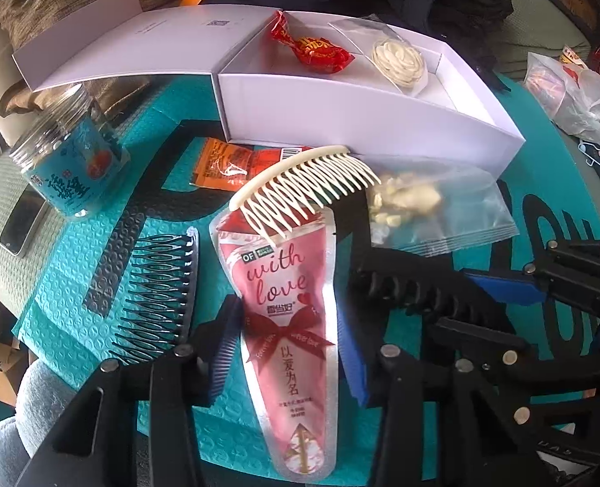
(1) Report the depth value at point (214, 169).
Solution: Around 16.1 cm.
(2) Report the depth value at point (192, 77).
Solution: Around 23.5 cm.
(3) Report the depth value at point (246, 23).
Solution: Around 17.8 cm.
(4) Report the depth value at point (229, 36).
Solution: Around 15.7 cm.
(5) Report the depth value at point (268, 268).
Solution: Around 12.3 cm.
